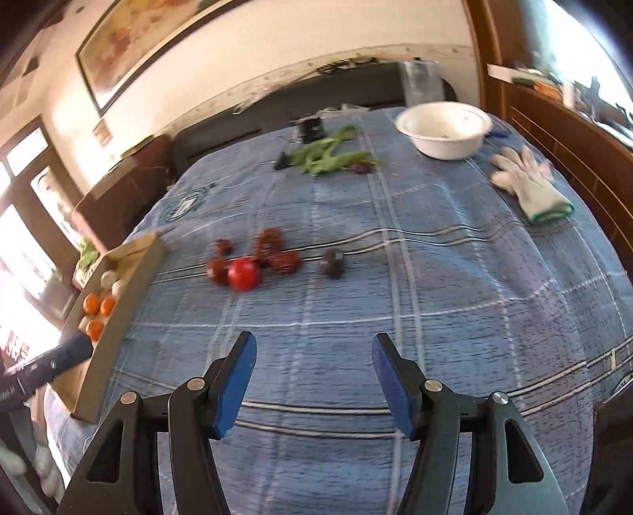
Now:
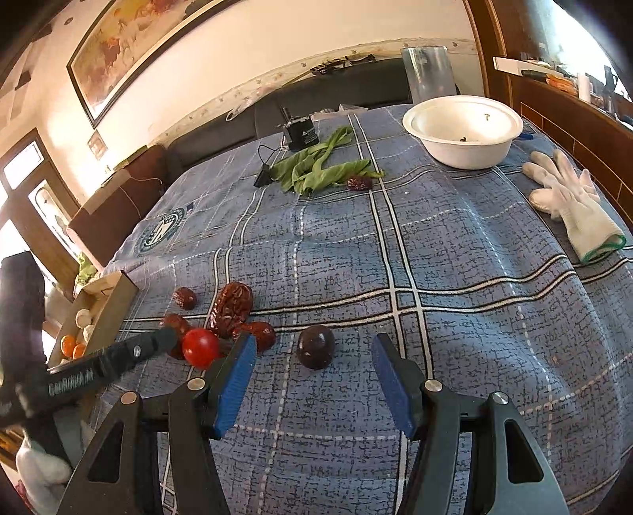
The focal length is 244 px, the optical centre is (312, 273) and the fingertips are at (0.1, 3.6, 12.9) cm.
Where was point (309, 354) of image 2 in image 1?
[330, 264]
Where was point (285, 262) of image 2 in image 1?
[306, 217]
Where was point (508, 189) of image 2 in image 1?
[475, 173]
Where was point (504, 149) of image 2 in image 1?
[475, 144]
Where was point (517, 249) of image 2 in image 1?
[475, 210]
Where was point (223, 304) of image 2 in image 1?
[262, 242]
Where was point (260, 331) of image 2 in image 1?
[292, 257]
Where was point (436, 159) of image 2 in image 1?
[421, 151]
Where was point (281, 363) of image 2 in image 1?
[307, 279]
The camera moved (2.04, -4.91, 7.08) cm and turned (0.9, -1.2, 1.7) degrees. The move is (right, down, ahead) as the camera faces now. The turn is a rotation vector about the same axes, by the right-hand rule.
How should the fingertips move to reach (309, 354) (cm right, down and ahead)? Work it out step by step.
In image 1: (330, 264)
Lens distortion: small
Corrected for the turn = (330, 264) rotated by (-0.9, 1.2, -1.7) degrees = (335, 267)
Disparity in y = 267 - 354 = -87 px
Pixels from centre = 267 - 273 = -6 px
Depth = (focal length × move down - pixels from centre × move ahead) / disparity = (244 × (-4.91) - (-6) × 7.08) / (-87) = (-1198.04 - (-42.48)) / (-87) = -1155.56 / (-87) = 13.3 cm
Right of the camera ≈ -0.2 cm
Down from the camera ≈ 4.6 cm
From the fingertips = (right, down, depth) - fingertips = (-0.2, 4.6, 13.3) - (0.1, 3.6, 12.9) = (-0.3, 1.0, 0.4) cm
Between the fingers? yes
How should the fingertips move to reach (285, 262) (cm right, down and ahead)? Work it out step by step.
In image 1: (306, 217)
Lens distortion: small
Corrected for the turn = (306, 217) rotated by (-0.9, 1.2, -1.7) degrees = (310, 221)
Disparity in y = 221 - 262 = -41 px
Pixels from centre = 221 - 273 = -52 px
Depth = (focal length × move down - pixels from centre × move ahead) / disparity = (244 × (-4.91) - (-52) × 7.08) / (-41) = (-1198.04 - (-368.16)) / (-41) = -829.88 / (-41) = 20.2 cm
Right of the camera = (x - centre x) × depth / focal length = (285 - 312) × 20.2 / 244 = -2.2 cm
Down from the camera = (y - centre y) × depth / focal length = (262 - 273) × 20.2 / 244 = -0.9 cm
From the fingertips = (right, down, depth) - fingertips = (-2.2, -0.9, 20.2) - (0.1, 3.6, 12.9) = (-2.3, -4.5, 7.3) cm
Between the fingers? no
